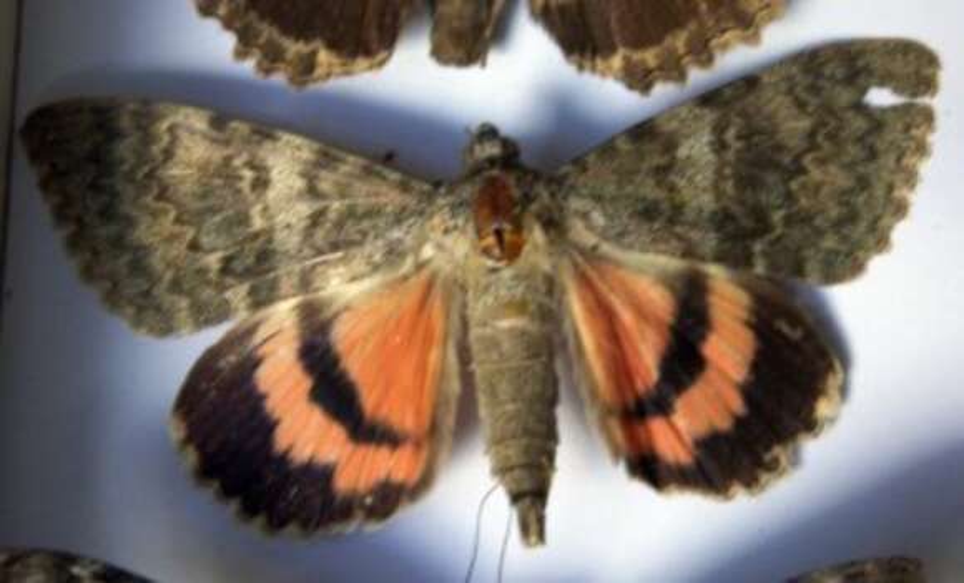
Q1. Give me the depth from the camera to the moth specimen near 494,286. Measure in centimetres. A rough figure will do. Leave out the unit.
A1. 18

